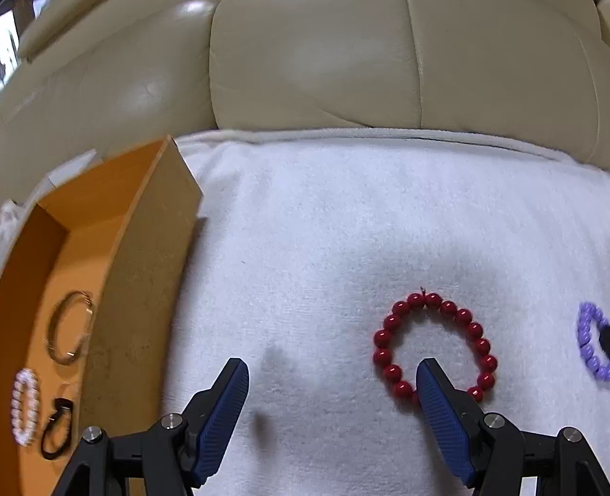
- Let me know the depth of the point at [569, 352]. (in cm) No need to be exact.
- I'd say 11 cm.
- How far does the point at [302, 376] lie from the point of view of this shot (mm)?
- Roughly 131 mm from the viewpoint.
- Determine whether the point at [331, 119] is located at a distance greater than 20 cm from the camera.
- yes
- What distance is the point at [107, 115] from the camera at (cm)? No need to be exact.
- It's about 32 cm away.
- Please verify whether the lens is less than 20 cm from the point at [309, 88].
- no
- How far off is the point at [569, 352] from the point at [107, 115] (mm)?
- That's roughly 548 mm.
